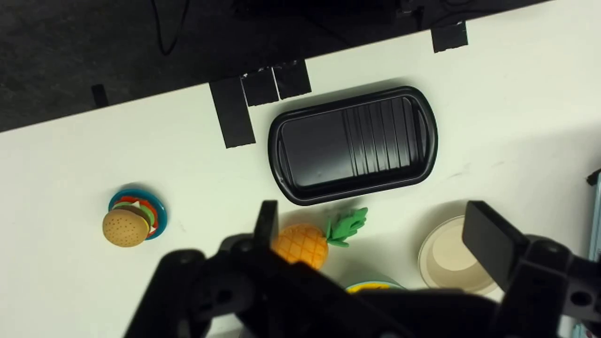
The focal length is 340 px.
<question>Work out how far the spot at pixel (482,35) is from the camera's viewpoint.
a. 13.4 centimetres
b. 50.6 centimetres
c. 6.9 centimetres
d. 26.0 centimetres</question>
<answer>b.</answer>
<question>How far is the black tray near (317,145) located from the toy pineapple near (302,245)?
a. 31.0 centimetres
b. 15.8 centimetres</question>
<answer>b.</answer>
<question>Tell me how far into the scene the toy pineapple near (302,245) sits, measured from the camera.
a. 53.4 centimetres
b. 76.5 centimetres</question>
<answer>a.</answer>
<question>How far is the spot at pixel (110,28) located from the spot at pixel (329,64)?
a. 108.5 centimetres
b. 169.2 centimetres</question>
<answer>a.</answer>
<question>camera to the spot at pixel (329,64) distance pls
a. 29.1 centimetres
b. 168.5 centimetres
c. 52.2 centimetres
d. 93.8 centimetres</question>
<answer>c.</answer>
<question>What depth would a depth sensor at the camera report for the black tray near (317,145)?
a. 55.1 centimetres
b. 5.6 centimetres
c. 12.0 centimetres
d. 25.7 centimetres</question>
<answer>a.</answer>
